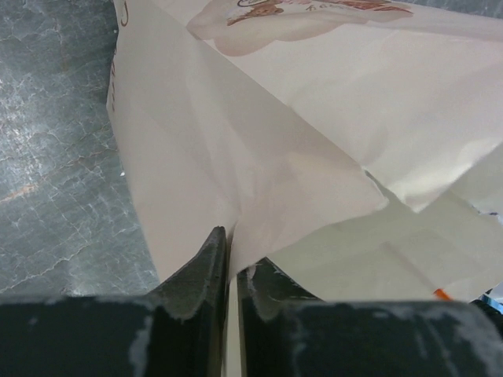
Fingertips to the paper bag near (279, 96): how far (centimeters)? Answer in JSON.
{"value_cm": 6.3}
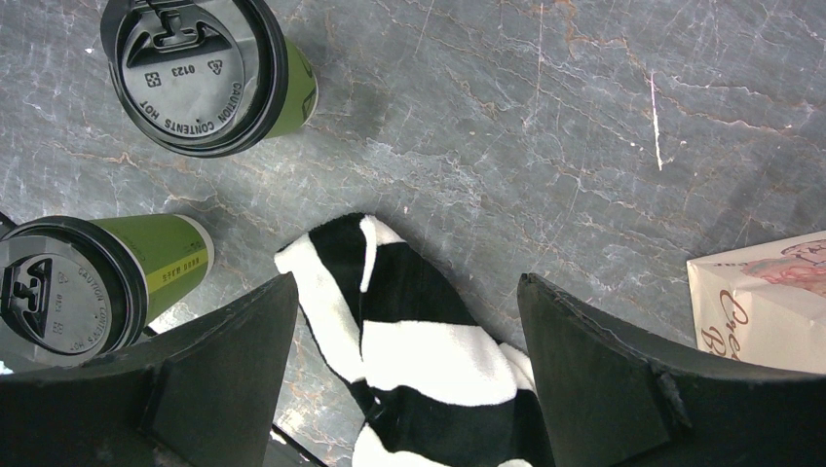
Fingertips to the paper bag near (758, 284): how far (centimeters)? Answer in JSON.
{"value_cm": 23.7}
